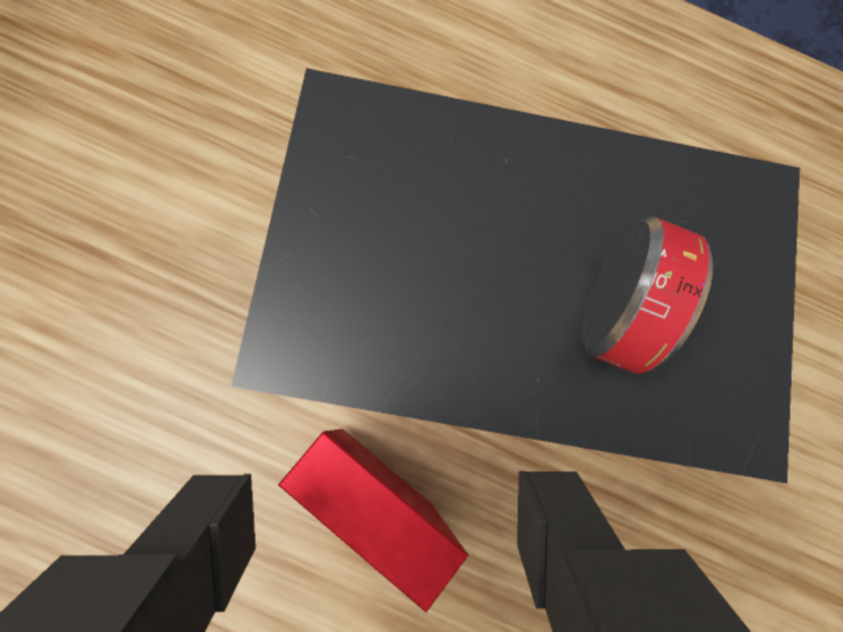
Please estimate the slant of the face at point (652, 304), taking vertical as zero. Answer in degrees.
66

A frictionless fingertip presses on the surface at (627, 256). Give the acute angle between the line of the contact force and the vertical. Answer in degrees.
90

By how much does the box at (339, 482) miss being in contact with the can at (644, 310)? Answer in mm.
121

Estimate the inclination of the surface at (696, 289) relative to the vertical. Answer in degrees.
86

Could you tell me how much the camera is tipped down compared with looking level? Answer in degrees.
78

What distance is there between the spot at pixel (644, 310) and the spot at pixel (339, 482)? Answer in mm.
173

